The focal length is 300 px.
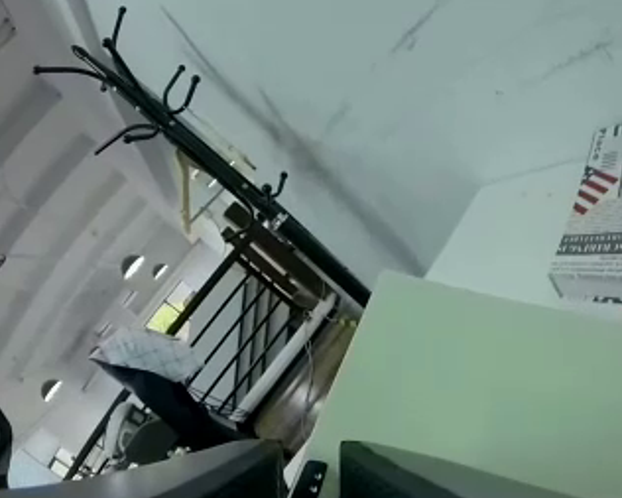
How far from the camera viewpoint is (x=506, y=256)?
0.36 metres

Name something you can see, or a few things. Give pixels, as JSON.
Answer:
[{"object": "green cover", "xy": [563, 414]}]

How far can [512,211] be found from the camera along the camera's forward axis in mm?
411

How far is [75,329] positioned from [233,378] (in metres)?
4.05

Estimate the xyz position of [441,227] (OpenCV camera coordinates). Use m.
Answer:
(0.331, -0.061, 0.729)

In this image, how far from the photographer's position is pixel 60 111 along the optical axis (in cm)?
288.5

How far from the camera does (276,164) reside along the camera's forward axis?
1072mm

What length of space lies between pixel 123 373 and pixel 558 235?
4.403 ft

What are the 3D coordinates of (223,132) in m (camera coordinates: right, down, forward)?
(-0.340, -0.464, 1.140)

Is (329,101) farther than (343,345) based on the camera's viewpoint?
No

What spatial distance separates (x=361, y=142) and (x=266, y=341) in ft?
7.81

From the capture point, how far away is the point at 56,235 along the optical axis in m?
4.31

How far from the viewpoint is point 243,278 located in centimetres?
272.3

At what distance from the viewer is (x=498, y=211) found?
439mm

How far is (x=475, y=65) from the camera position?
38.2 cm

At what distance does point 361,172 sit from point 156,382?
1065mm

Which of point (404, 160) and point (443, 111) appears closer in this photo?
point (443, 111)

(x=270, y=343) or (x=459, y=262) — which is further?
(x=270, y=343)
